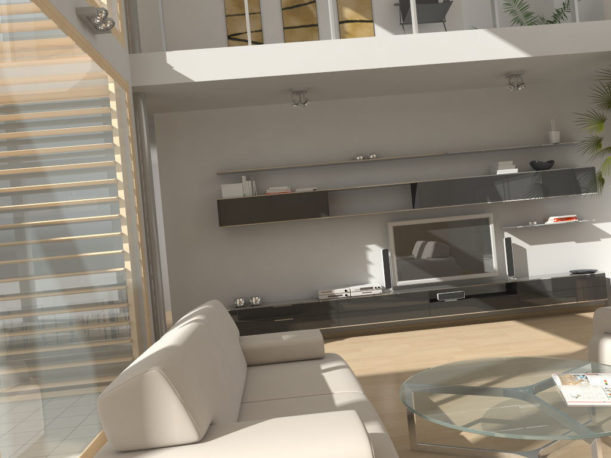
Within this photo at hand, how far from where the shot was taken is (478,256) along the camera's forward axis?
6.07 m

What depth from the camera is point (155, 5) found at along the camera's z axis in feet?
19.6

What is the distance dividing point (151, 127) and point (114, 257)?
3.19 meters

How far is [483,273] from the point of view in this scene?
608 cm

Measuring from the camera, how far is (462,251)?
6063 millimetres

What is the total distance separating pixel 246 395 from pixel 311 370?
0.50 meters

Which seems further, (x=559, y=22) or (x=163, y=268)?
(x=163, y=268)

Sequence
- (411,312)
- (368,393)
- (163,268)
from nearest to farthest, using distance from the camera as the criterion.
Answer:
(368,393)
(411,312)
(163,268)

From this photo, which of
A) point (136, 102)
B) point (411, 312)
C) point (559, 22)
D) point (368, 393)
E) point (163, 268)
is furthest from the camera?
point (163, 268)

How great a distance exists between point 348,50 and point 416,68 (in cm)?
70

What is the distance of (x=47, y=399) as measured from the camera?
8.52 feet

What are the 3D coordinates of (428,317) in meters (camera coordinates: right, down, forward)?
(1.36, 0.97, 5.82)

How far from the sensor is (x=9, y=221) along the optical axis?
238cm

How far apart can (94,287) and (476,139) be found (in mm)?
4571

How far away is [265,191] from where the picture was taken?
6026 millimetres

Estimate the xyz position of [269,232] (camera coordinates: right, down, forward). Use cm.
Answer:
(-40, 4, 603)

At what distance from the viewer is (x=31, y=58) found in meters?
2.78

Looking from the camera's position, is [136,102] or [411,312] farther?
[411,312]

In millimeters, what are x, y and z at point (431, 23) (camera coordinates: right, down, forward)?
(1461, -2391, 6154)

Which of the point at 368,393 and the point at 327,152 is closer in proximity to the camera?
the point at 368,393

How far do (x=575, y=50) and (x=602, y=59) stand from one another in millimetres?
543

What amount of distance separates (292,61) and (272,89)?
1.73ft

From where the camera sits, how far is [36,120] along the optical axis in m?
2.77
